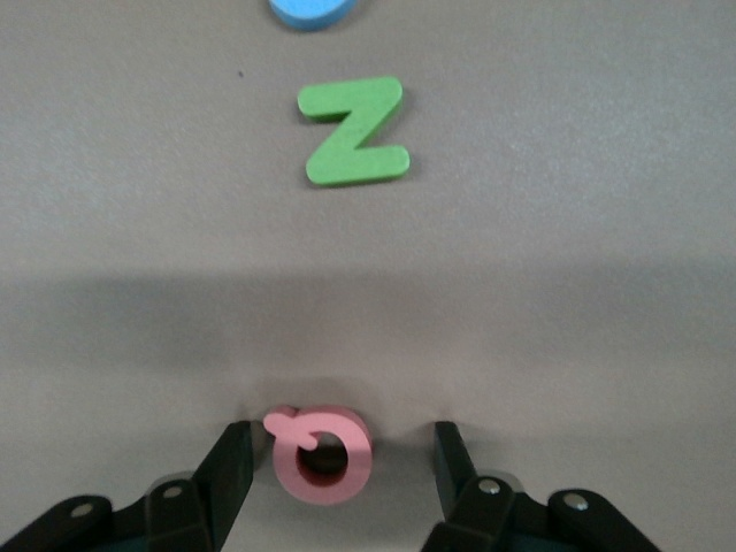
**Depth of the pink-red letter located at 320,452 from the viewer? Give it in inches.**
5.9 inches.

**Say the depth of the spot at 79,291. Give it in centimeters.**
14.9 centimeters.

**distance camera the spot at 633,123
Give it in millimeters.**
138 millimeters.

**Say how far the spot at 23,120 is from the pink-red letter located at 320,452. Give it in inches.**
5.8 inches.

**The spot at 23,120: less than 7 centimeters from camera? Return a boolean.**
False

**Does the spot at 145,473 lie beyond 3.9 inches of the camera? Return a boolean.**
True

